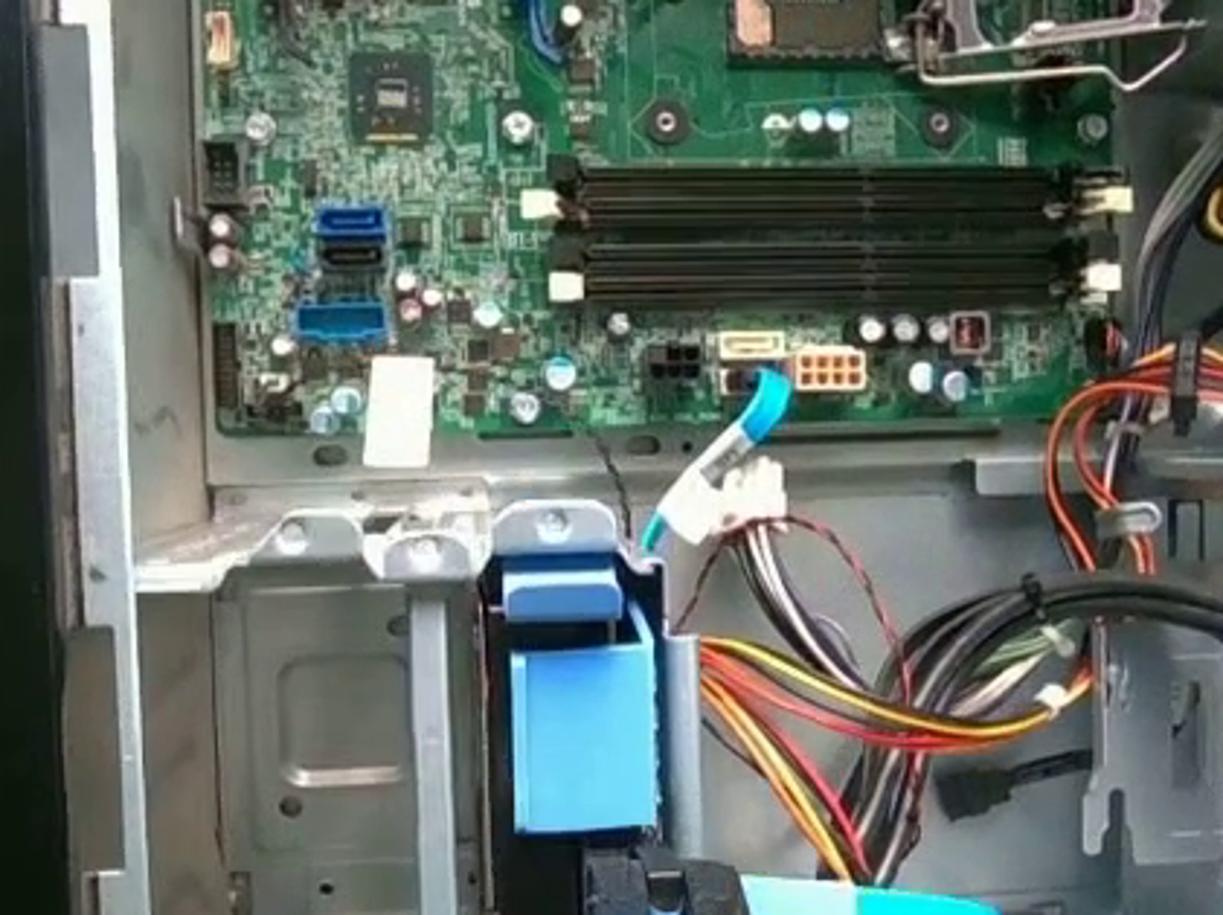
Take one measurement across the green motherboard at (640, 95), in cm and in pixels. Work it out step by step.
Actual size ~ 24.0 cm
Edge pixels: (204, 95), (1108, 95)
Size in the image = 1108 - 204 = 904 px
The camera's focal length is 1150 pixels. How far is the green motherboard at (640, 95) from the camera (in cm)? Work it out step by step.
Distance = focal length * actual size / size in the image = 1150 * 24.0 / 904 = 30.5 cm
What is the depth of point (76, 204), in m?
0.143
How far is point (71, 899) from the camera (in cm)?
14.1
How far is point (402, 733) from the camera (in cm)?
31.4
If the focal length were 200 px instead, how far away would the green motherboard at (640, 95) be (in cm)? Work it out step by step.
Distance = focal length * actual size / size in the image = 200 * 24.0 / 904 = 5.3 cm
